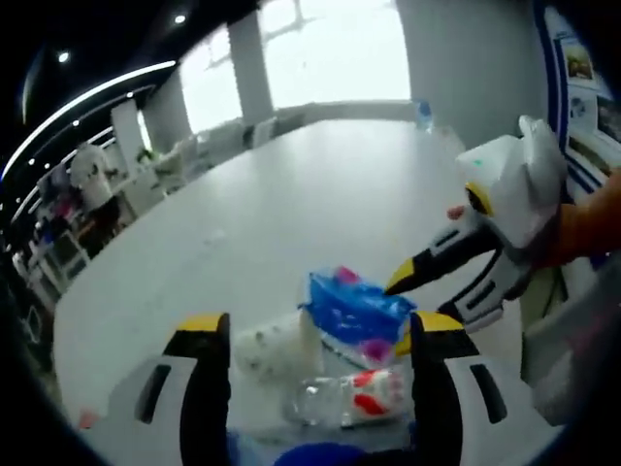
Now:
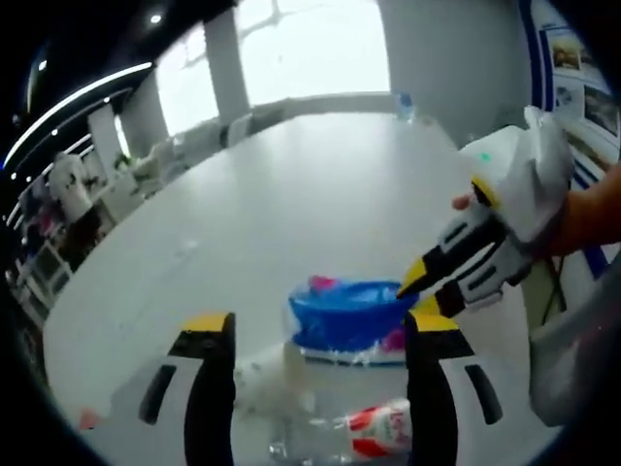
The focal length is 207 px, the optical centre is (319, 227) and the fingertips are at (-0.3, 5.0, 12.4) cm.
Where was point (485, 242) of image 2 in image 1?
[479, 251]
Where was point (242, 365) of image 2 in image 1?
[262, 329]
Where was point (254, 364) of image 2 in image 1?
[275, 327]
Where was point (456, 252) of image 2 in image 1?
[446, 257]
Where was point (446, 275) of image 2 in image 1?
[436, 278]
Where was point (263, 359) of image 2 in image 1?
[283, 322]
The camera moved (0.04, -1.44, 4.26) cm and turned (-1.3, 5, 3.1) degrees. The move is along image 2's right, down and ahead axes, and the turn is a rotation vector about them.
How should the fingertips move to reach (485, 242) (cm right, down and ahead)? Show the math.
Match in image 1: (479, 251)
Lens distortion: too large to triangulate
Estimated depth: about 13.3 cm
Right of the camera: about 14.2 cm
Down from the camera: about 1.2 cm
From the fingertips = (right, down, depth) - fingertips = (14.2, 1.2, 13.3) - (-0.3, 5.0, 12.4) = (14.5, -3.8, 0.9) cm
If I closed now, would that point be between the fingertips? no
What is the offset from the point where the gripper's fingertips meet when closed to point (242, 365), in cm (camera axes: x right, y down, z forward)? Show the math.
Match in image 1: (262, 329)
Lens distortion: too large to triangulate
Estimated depth: about 13.1 cm
Right of the camera: about -6.2 cm
Down from the camera: about 11.1 cm
From the fingertips = (right, down, depth) - fingertips = (-6.2, 11.1, 13.1) - (-0.3, 5.0, 12.4) = (-5.9, 6.1, 0.7) cm
If I closed now, would that point be between the fingertips? no
